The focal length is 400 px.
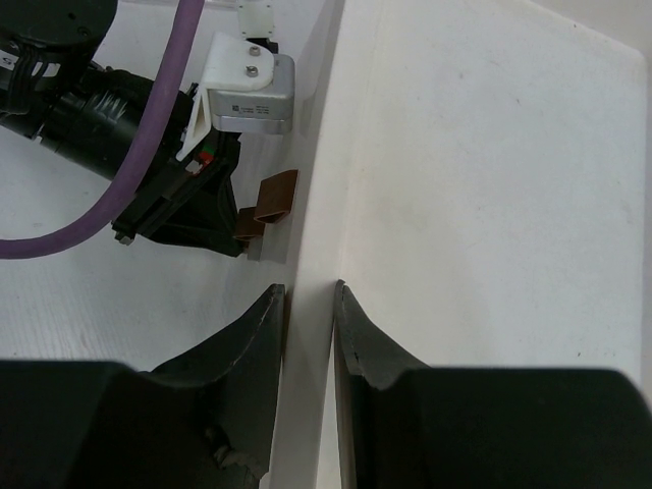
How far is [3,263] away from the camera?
0.32m

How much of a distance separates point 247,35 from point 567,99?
0.547 feet

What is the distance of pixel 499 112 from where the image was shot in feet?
0.60

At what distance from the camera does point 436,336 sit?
162mm

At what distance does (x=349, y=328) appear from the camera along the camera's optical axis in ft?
0.33

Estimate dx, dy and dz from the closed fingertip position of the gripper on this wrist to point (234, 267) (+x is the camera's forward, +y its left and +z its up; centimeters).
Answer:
(21.1, 7.6, 0.1)

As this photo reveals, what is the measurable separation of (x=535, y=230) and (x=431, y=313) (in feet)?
0.22

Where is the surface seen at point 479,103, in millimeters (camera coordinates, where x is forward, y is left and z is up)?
(178, -69, 66)

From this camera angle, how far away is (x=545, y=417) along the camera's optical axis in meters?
0.03

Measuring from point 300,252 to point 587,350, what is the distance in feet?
0.49

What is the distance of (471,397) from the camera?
3.2cm

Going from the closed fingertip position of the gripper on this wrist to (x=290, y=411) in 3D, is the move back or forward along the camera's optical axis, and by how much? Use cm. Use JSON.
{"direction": "back", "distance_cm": 2.0}

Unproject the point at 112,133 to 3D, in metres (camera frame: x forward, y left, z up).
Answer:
(0.209, 0.113, 0.062)

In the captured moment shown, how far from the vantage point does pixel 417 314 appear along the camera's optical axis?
16.0 centimetres

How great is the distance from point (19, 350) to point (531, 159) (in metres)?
0.38

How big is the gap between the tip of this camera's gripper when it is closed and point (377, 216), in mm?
40

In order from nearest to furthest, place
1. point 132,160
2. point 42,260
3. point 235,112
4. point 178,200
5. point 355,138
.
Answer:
point 355,138 < point 132,160 < point 235,112 < point 178,200 < point 42,260

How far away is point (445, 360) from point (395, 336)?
0.03 metres

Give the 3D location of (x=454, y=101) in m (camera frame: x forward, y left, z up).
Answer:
(0.174, -0.056, 0.065)

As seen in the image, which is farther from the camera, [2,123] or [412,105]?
[2,123]

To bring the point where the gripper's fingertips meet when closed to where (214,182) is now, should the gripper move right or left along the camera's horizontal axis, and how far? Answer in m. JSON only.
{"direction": "left", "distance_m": 0.065}

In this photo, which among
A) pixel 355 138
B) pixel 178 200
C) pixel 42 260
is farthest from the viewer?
pixel 42 260

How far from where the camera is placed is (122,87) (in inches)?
8.17

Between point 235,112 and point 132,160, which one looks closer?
point 132,160

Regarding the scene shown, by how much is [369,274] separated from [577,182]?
122 mm

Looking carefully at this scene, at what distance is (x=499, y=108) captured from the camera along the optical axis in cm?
18.2
